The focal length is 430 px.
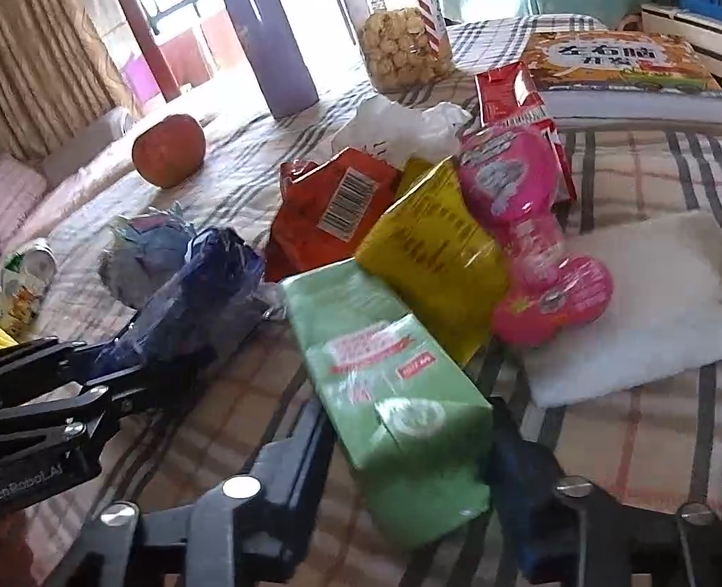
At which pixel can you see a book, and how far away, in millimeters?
[625, 78], 227 millimeters

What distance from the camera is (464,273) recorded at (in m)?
0.127

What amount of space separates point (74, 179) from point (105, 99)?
1.899 feet

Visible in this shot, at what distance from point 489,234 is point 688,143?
0.544 feet

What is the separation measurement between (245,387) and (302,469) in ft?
0.363

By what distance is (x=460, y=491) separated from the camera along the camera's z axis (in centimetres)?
9.5

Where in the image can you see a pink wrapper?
(521, 235)

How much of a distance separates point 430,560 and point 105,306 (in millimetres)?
300

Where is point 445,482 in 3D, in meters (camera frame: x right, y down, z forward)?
(0.019, 0.044, 0.092)

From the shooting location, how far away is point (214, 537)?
6.3cm

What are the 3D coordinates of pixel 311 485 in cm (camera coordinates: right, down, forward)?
(-1.1, 3.9, 8.2)

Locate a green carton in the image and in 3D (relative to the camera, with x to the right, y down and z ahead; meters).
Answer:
(395, 389), at (0.008, 0.022, 0.096)

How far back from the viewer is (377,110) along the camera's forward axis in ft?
0.587

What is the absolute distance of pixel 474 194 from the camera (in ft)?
0.424

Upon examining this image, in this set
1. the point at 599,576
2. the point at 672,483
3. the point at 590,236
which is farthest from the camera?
the point at 590,236

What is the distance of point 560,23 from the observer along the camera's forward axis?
1.427 feet

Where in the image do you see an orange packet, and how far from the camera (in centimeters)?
(335, 214), 17.8 centimeters

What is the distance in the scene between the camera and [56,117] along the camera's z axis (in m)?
1.932

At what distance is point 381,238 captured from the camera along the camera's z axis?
13.3 centimetres

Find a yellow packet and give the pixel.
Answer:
(437, 249)

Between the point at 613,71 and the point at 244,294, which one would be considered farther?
the point at 613,71

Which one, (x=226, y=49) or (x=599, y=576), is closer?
(x=599, y=576)
